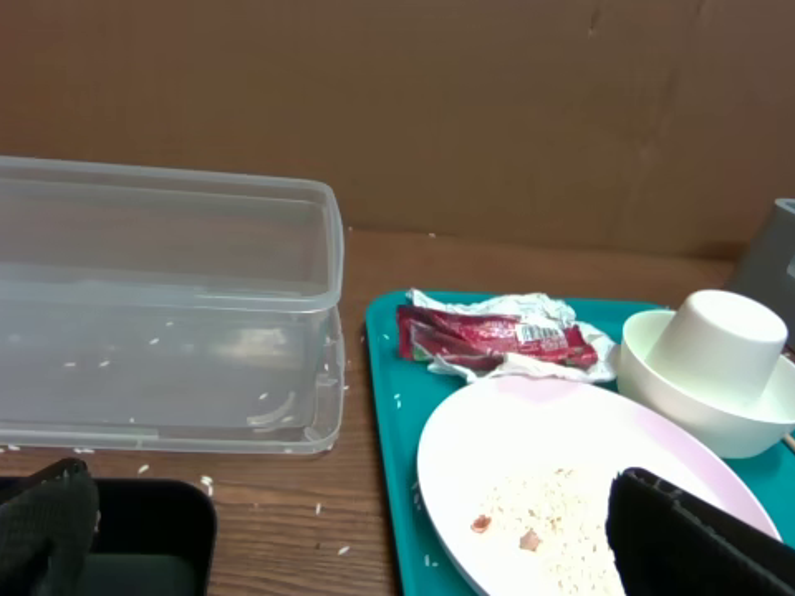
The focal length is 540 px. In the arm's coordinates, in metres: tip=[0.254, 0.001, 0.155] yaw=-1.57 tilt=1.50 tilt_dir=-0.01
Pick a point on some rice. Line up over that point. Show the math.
Rice: pixel (542, 520)
Where the gripper would land: below the picture
Error right in the picture ≈ 0.118 m
Error up in the picture ≈ 0.119 m
Picture right, in the arm's axes = (cos(yaw), sin(yaw)) = (cos(-1.57), sin(-1.57)) = (0.001, -1.000)
Picture up, in the arm's axes = (-sin(yaw), cos(yaw)) = (1.000, 0.001)
Move = error right × picture right + error up × picture up = 0.118 × (0.001, -1.000) + 0.119 × (1.000, 0.001) = (0.119, -0.118) m
New position = tip + move = (0.254, 0.001) + (0.119, -0.118) = (0.373, -0.117) m
Distance to move = √(0.119² + (-0.118)²) = 0.168 m
Already lined up (within 0.02 m)? 0.168 ≥ 0.02, so no
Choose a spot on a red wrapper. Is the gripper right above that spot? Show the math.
Red wrapper: pixel (469, 340)
Where the gripper would land: below the picture
Error right in the picture ≈ 0.097 m
Error up in the picture ≈ 0.247 m
Picture right, in the arm's axes = (cos(yaw), sin(yaw)) = (cos(-1.57), sin(-1.57)) = (0.001, -1.000)
Picture up, in the arm's axes = (-sin(yaw), cos(yaw)) = (1.000, 0.001)
Move = error right × picture right + error up × picture up = 0.097 × (0.001, -1.000) + 0.247 × (1.000, 0.001) = (0.247, -0.097) m
New position = tip + move = (0.254, 0.001) + (0.247, -0.097) = (0.501, -0.096) m
Distance to move = √(0.247² + (-0.097)²) = 0.265 m
Lined up (within 0.02 m)? 0.265 ≥ 0.02, so no
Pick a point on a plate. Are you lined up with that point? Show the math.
Plate: pixel (515, 424)
Where the gripper would land: below the picture
Error right in the picture ≈ 0.120 m
Error up in the picture ≈ 0.187 m
Picture right, in the arm's axes = (cos(yaw), sin(yaw)) = (cos(-1.57), sin(-1.57)) = (0.001, -1.000)
Picture up, in the arm's axes = (-sin(yaw), cos(yaw)) = (1.000, 0.001)
Move = error right × picture right + error up × picture up = 0.120 × (0.001, -1.000) + 0.187 × (1.000, 0.001) = (0.187, -0.120) m
New position = tip + move = (0.254, 0.001) + (0.187, -0.120) = (0.441, -0.119) m
Distance to move = √(0.187² + (-0.120)²) = 0.222 m
Lined up (within 0.02 m)? 0.222 ≥ 0.02, so no
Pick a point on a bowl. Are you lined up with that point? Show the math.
Bowl: pixel (737, 431)
Where the gripper would land: below the picture
Error right in the picture ≈ 0.245 m
Error up in the picture ≈ 0.169 m
Picture right, in the arm's axes = (cos(yaw), sin(yaw)) = (cos(-1.57), sin(-1.57)) = (0.001, -1.000)
Picture up, in the arm's axes = (-sin(yaw), cos(yaw)) = (1.000, 0.001)
Move = error right × picture right + error up × picture up = 0.245 × (0.001, -1.000) + 0.169 × (1.000, 0.001) = (0.169, -0.245) m
New position = tip + move = (0.254, 0.001) + (0.169, -0.245) = (0.423, -0.244) m
Distance to move = √(0.169² + (-0.245)²) = 0.298 m
Lined up (within 0.02 m)? 0.298 ≥ 0.02, so no
